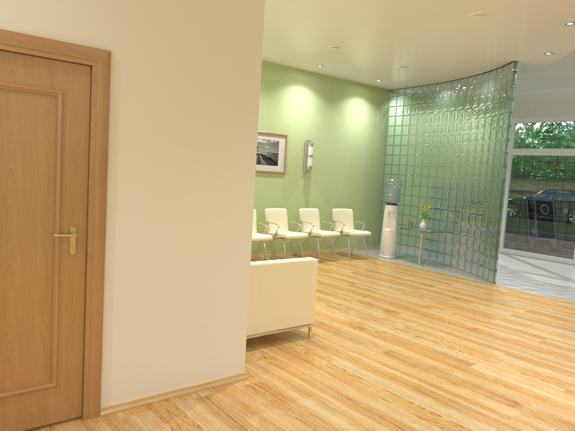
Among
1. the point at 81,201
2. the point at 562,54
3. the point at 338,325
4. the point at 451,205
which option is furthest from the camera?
the point at 451,205

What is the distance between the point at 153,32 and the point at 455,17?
393 centimetres

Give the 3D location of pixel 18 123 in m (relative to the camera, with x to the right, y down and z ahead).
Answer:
(-1.37, -0.47, 2.55)

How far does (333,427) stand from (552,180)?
9315 mm

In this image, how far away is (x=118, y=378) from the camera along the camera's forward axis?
119 inches

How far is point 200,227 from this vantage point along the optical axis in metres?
3.26

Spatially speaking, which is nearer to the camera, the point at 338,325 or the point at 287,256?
the point at 338,325

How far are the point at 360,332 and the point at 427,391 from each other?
51.8 inches

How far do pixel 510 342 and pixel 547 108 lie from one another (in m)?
7.26

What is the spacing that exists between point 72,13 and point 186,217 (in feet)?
4.30

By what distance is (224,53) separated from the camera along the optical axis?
324cm

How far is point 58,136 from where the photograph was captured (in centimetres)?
266

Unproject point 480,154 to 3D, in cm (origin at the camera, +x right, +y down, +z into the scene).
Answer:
(320, -101, 827)

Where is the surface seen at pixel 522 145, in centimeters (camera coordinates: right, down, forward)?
(514, -154, 1089)

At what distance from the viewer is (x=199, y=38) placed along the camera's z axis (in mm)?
3113

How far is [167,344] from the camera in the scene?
320cm

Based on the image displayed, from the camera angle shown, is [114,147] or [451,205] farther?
[451,205]

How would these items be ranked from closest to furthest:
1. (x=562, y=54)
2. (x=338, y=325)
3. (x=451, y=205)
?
(x=338, y=325), (x=562, y=54), (x=451, y=205)

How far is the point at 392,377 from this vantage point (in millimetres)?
3793

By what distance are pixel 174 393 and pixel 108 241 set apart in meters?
1.12

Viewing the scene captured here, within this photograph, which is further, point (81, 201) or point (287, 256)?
point (287, 256)

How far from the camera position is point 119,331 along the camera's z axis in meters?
2.99

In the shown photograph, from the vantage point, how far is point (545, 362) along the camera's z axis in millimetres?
4342
